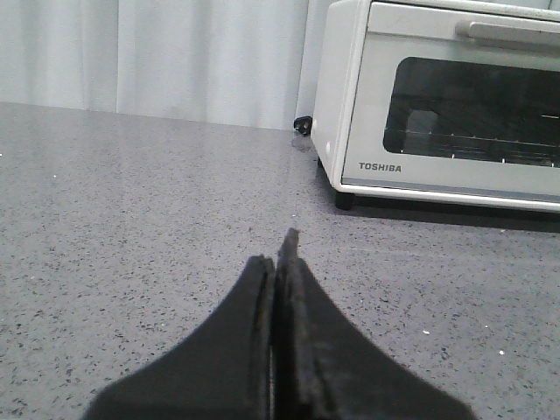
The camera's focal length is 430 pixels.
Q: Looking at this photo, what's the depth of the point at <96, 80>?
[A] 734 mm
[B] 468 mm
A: A
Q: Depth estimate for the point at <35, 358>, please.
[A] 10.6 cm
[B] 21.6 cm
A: B
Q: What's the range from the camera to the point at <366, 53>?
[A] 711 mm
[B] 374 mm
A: B
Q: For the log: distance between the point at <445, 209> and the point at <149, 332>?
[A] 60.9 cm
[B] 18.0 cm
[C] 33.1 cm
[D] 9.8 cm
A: C
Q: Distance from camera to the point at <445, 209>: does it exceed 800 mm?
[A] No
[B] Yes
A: A
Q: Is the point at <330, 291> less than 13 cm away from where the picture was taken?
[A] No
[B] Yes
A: A
